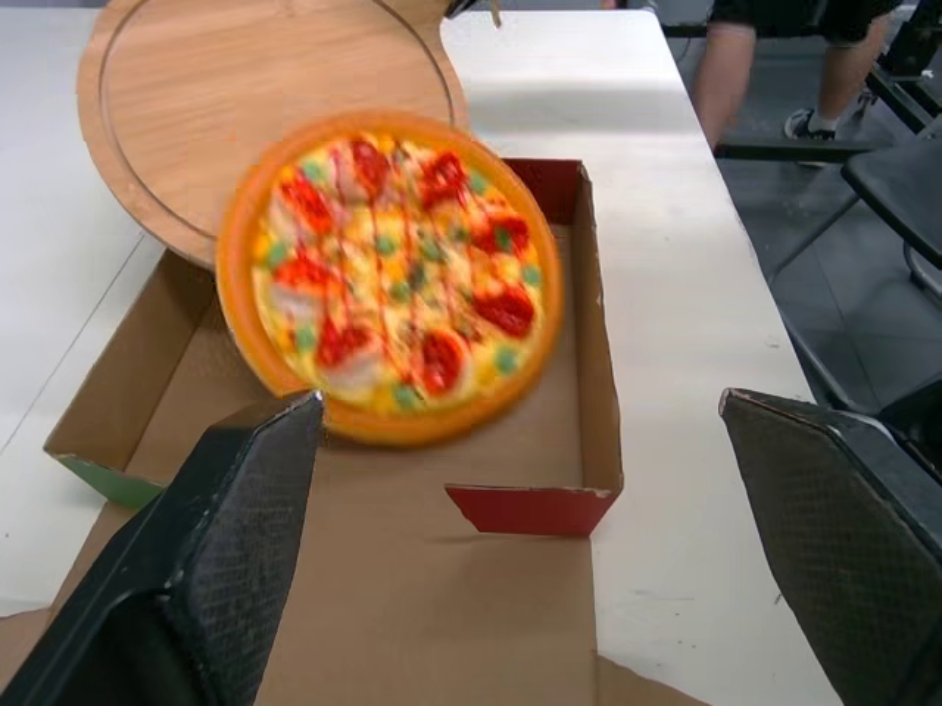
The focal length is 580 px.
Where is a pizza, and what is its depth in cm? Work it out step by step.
Position in the image: (404, 268)
Edges: (252, 296), (555, 253)
Apparent span = sqrt((555 - 252)^2 + (296 - 253)^2) = 306 px
Real span ≈ 14.5 cm
Distance = focal length * real span / apparent span = 580 * 14.5 / 306 = 27.5 cm
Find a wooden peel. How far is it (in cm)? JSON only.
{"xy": [192, 84], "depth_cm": 29.6}
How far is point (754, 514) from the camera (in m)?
0.092
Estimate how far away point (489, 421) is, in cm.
27.4
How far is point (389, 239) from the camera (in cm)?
27.5
